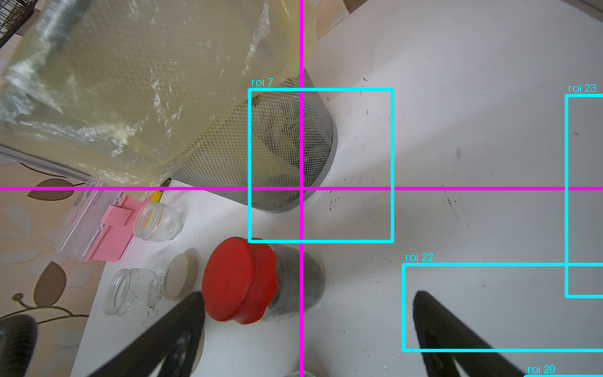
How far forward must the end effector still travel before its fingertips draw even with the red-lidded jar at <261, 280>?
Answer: 0.065 metres.
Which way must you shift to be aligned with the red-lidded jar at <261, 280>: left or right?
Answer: Left.
